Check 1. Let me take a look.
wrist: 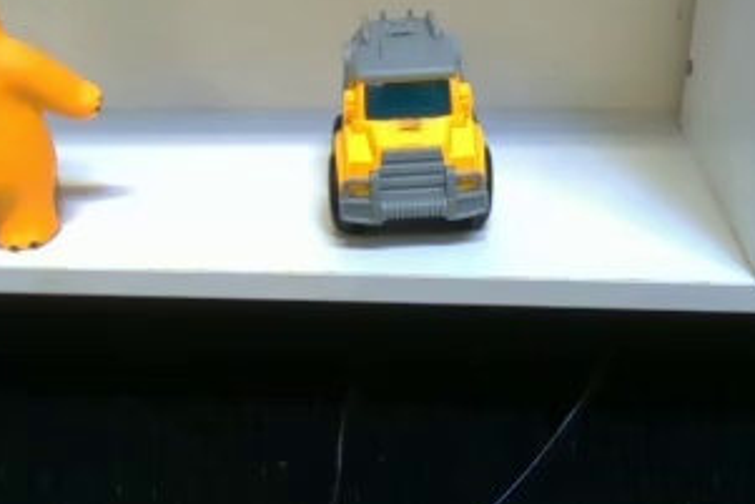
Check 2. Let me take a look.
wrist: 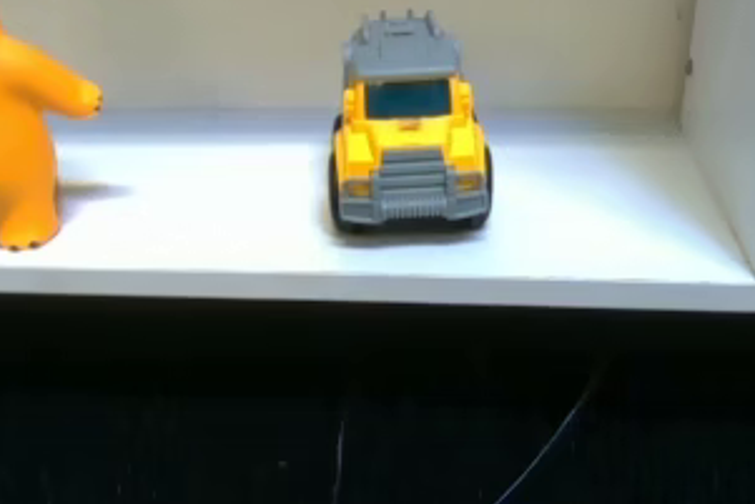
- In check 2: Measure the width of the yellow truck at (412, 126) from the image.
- ~53 mm
